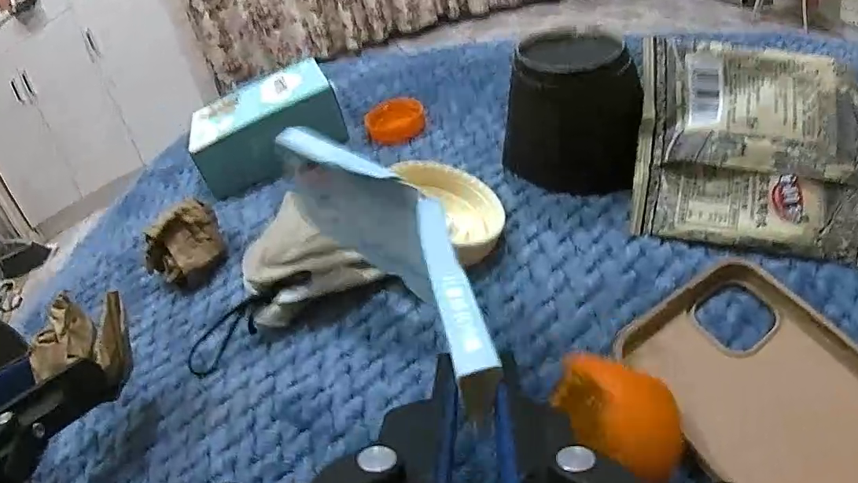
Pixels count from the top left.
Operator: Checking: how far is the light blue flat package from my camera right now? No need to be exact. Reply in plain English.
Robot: Roughly 15 centimeters.
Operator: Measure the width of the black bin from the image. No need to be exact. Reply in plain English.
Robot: It's about 6 centimeters across.
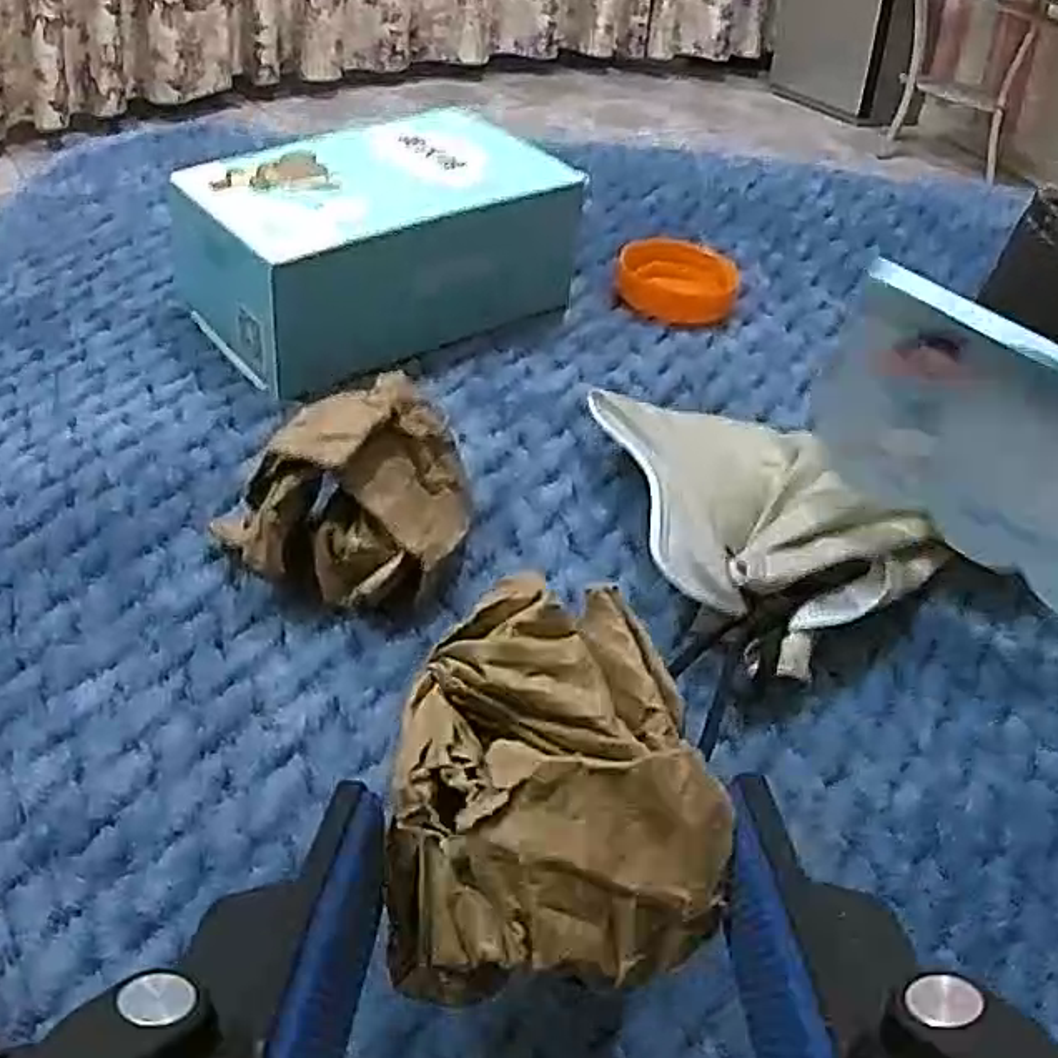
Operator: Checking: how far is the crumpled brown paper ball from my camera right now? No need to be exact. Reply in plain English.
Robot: Roughly 10 centimeters.
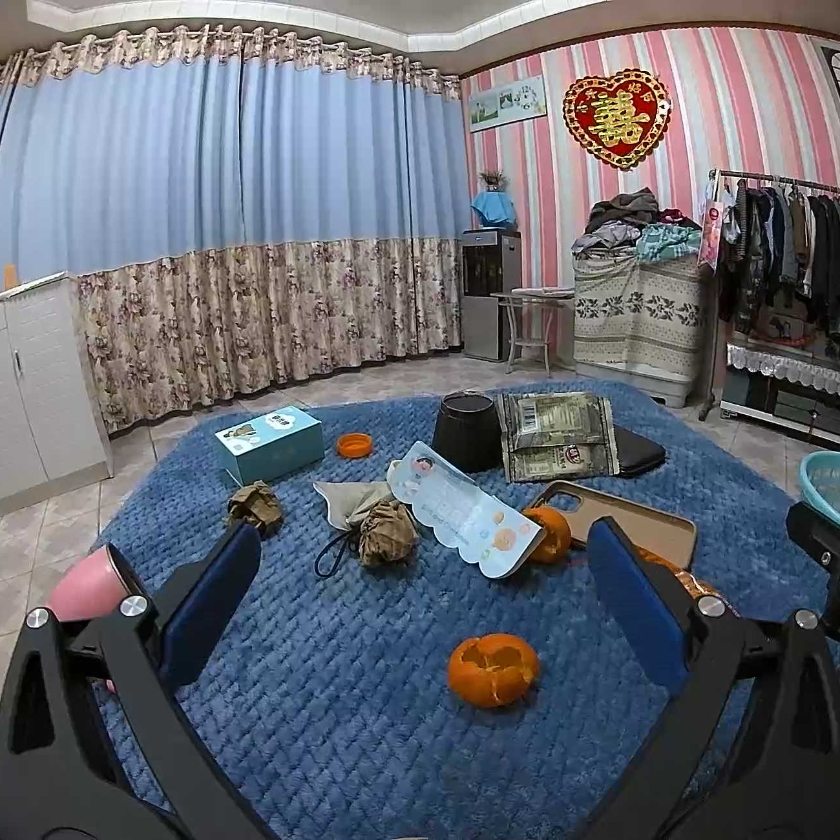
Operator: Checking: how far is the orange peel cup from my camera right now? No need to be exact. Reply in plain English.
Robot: Roughly 17 centimeters.
